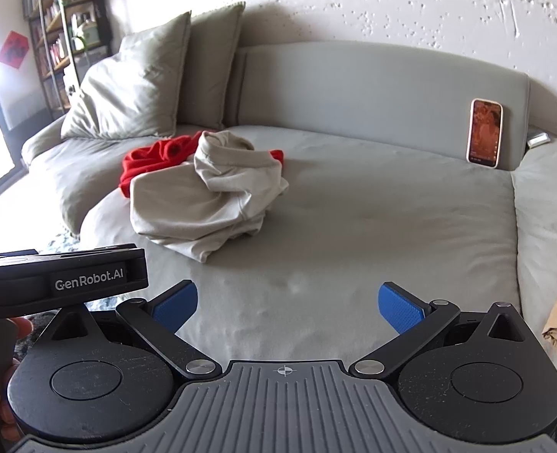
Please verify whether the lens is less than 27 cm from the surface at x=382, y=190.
No

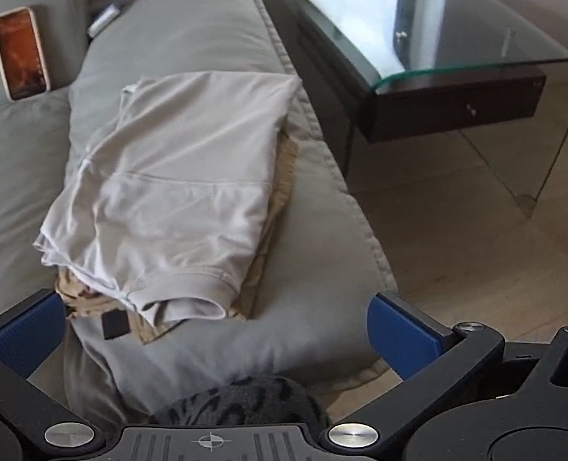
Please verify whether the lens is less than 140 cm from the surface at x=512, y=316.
Yes

